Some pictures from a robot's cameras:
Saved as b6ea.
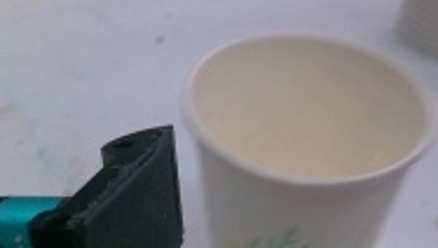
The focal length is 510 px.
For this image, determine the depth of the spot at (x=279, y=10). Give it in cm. 37.6
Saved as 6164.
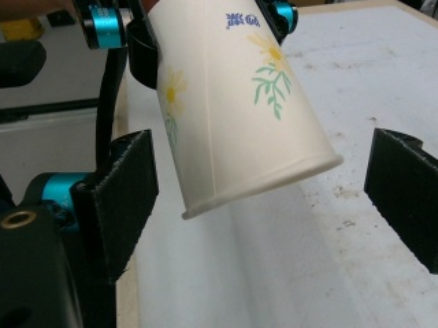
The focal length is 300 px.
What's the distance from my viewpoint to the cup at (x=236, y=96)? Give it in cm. 10.2
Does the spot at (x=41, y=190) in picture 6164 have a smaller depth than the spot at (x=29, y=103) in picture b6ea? yes
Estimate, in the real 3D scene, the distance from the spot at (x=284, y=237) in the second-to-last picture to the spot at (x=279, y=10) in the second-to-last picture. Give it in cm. 26.5
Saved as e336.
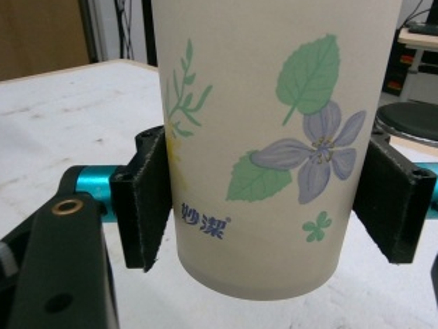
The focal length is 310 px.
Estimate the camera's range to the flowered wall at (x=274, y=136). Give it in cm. 7.1
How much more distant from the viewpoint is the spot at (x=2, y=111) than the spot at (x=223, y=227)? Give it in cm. 36.3
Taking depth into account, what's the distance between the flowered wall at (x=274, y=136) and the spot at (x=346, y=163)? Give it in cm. 2.3
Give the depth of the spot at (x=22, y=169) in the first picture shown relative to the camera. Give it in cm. 23.7
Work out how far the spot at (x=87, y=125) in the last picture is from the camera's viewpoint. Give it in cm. 41.3
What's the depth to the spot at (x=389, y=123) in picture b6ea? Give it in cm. 15.5
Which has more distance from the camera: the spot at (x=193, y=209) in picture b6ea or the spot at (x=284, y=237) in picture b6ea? spot at (x=193, y=209) in picture b6ea
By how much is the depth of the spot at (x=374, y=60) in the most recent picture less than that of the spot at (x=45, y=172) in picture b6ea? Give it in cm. 16.6
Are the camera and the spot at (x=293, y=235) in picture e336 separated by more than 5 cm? yes
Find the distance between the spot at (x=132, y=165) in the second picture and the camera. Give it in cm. 9.1
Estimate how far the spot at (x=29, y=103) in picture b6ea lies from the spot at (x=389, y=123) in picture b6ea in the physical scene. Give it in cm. 19.0
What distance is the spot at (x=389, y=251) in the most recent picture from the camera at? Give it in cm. 8.0
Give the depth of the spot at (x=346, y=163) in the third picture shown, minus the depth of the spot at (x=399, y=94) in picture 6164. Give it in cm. -26.4
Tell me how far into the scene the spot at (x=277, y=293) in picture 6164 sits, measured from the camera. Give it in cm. 19.4
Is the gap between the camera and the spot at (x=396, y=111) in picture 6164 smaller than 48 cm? yes
